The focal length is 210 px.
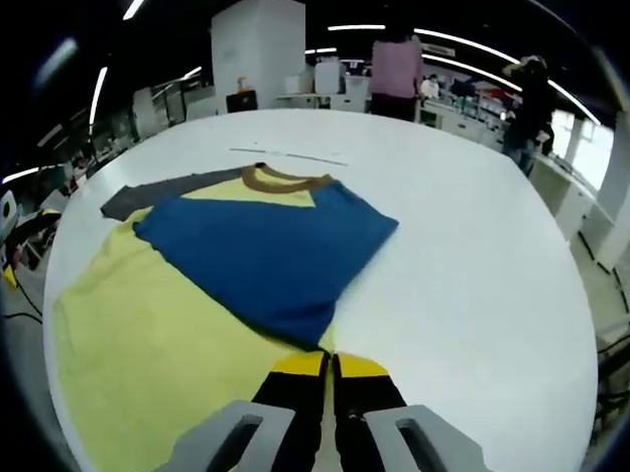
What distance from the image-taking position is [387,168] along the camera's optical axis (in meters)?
0.325

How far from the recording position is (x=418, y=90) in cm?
128.9

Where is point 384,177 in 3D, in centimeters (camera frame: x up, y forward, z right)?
(9.0, 30.1, 10.3)

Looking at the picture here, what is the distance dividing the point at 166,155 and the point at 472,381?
826mm

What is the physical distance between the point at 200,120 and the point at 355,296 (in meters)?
1.591

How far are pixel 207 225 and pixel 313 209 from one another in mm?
118

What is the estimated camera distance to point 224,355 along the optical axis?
11.3 cm

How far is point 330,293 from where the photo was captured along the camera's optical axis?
0.144 meters

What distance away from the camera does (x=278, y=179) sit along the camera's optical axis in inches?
11.45

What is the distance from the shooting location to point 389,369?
0.108m

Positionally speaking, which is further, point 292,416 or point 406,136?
point 406,136

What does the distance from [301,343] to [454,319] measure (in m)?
0.114

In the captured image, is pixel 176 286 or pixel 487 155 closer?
pixel 176 286

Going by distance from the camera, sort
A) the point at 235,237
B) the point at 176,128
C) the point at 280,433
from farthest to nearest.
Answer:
the point at 176,128, the point at 235,237, the point at 280,433

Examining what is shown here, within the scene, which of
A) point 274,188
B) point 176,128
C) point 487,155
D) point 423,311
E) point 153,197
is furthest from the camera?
point 176,128

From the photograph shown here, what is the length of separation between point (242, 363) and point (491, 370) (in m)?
0.173

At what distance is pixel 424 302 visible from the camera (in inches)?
5.62

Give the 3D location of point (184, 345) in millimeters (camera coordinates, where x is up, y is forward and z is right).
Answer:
(-75, 116, -94)

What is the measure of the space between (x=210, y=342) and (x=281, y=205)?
16.0 centimetres

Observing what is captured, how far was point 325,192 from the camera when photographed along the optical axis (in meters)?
0.256

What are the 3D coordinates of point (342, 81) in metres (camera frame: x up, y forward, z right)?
(1.766, 1.949, 0.278)

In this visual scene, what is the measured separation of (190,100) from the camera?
3.614 metres
